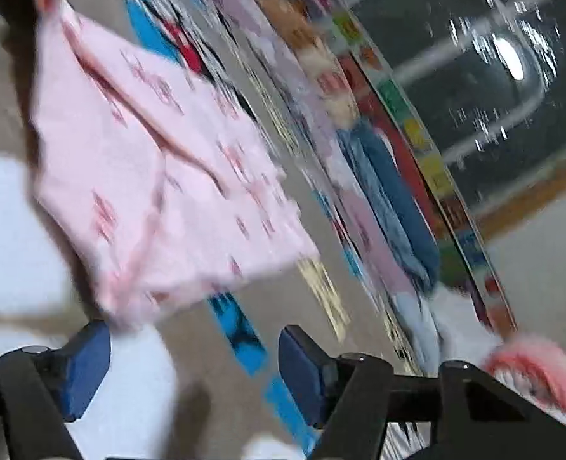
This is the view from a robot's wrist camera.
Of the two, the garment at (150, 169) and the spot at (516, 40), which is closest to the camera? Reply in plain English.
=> the garment at (150, 169)
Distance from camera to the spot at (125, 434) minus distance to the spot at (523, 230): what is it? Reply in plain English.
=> Roughly -172.0 centimetres.
